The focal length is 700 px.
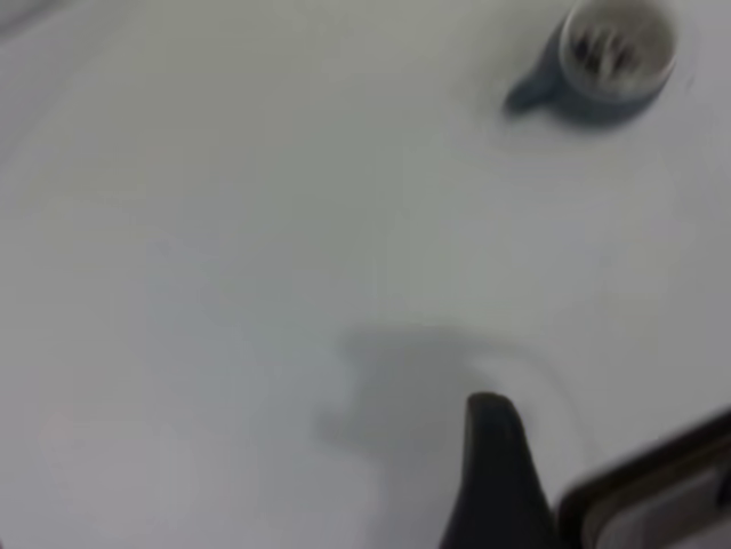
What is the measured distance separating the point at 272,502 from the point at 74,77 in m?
0.396

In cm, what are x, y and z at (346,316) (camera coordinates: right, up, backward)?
(-2.2, -2.7, -57.2)

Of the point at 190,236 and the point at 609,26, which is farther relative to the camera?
the point at 190,236

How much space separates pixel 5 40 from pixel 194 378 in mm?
338

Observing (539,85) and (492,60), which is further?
(492,60)

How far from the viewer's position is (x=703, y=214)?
1.819 ft

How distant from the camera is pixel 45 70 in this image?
607 millimetres

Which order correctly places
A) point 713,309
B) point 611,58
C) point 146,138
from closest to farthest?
point 611,58 → point 713,309 → point 146,138

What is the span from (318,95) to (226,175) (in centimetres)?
10.2

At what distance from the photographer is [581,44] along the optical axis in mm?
490

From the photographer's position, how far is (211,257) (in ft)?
1.916

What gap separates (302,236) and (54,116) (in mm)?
239

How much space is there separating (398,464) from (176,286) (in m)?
0.234

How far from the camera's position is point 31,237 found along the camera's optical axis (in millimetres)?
598

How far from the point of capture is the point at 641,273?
0.555 m

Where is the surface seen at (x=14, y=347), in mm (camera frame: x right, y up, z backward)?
(-301, -54, -593)

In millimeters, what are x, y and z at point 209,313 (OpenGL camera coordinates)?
(-136, -26, -581)

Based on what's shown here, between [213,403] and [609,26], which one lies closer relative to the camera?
[609,26]

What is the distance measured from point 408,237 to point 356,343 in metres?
0.097

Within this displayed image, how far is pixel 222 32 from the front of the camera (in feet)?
1.959

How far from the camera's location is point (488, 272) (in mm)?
565

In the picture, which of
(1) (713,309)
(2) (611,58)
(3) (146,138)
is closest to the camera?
(2) (611,58)

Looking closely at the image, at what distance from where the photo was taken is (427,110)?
578 millimetres
